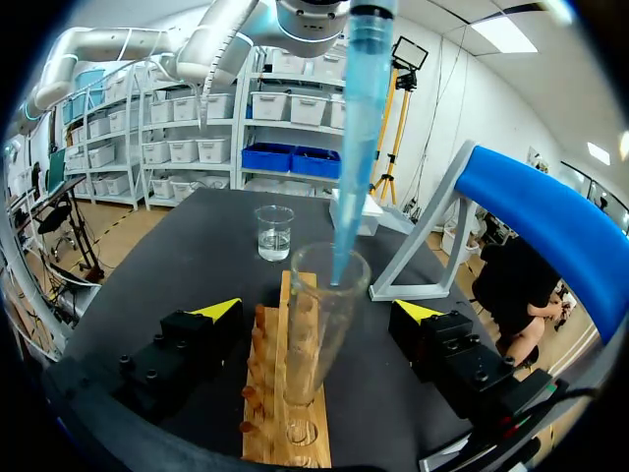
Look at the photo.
Q: What is the distance between the camera and the surface at (213, 96)? Report lengths in m. No need to be exact. Answer in JSON.
A: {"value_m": 1.3}
Q: Q: distance between the surface at (328, 239) and the surface at (155, 279)? Report lengths in m. No need to be exact. Answer in JSON.
A: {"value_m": 0.4}
Q: How far back from the lens is the surface at (328, 239)? Report lengths in m. No need to be exact. Answer in JSON.
A: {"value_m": 0.5}
Q: From where this photo was taken, how far away is the surface at (427, 262)? Report lengths in m. No need to be exact. Answer in JSON.
A: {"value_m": 0.4}
Q: depth of the surface at (447, 81)
Report lengths in m. No need to be exact. Answer in JSON.
A: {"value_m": 1.7}
Q: Depth reading at the surface at (159, 109)? Report lengths in m. No need to be exact. Answer in JSON.
A: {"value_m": 1.3}
